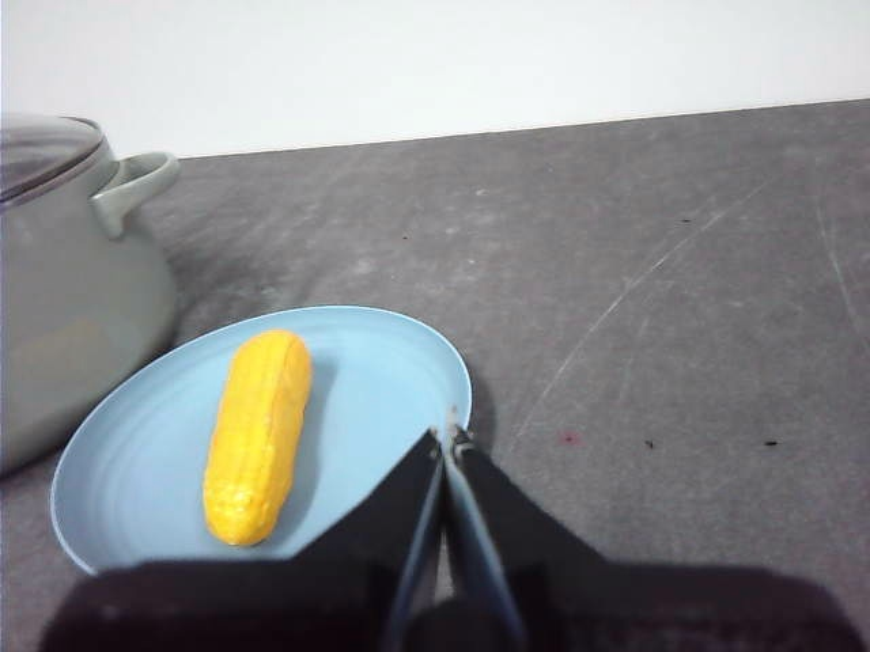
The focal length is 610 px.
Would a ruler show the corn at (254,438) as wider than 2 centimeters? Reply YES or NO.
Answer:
YES
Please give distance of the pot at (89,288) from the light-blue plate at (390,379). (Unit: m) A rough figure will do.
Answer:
0.16 meters
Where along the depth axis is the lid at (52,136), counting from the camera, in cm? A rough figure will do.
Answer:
40 centimeters
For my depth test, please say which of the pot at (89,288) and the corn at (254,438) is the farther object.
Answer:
the pot
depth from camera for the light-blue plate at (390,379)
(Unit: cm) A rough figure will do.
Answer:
35 centimeters
